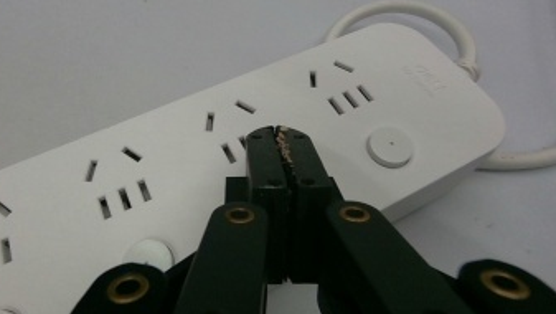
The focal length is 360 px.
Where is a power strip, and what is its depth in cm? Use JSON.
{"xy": [9, 242], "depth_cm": 10.4}
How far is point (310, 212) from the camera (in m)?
0.077
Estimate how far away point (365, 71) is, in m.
0.136
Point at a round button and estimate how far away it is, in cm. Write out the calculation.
Location: (390, 146)
Endpoints: (367, 147), (411, 147)
Size in the image = 411 - 367 = 44 px
True size ≈ 1.4 cm
Distance = focal length · true size / size in the image = 360 · 1.4 / 44 = 11.5 cm
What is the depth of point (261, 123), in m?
0.123
